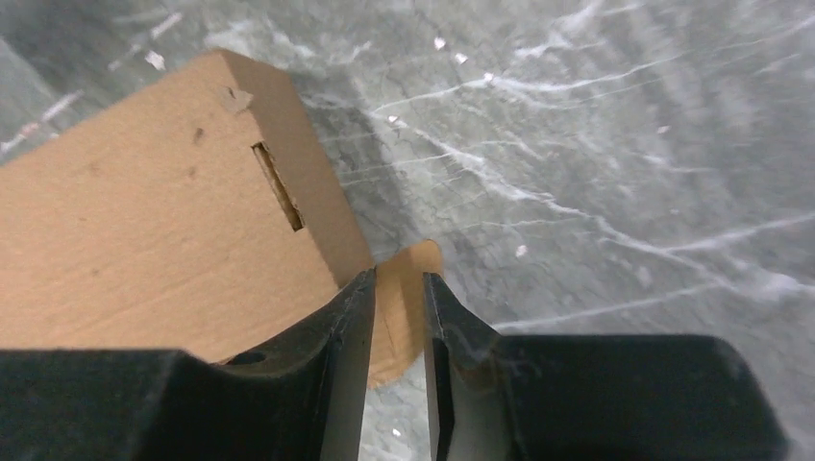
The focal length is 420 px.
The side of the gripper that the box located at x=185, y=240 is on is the left.
